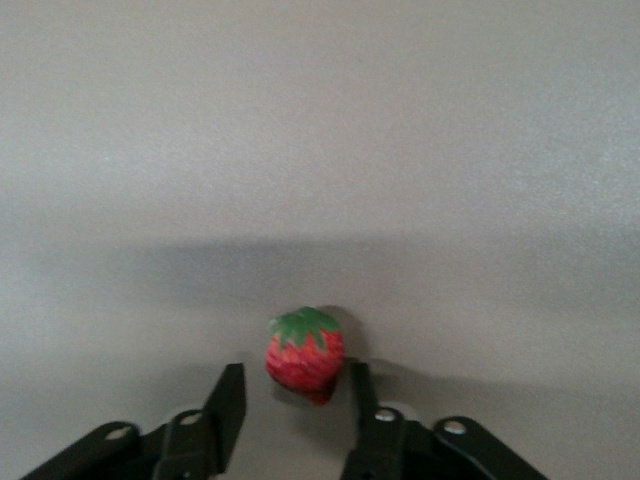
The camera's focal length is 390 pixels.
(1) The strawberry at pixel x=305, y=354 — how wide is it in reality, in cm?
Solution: Best guess: 2.9 cm.
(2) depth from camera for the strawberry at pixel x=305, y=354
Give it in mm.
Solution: 144 mm, roughly.
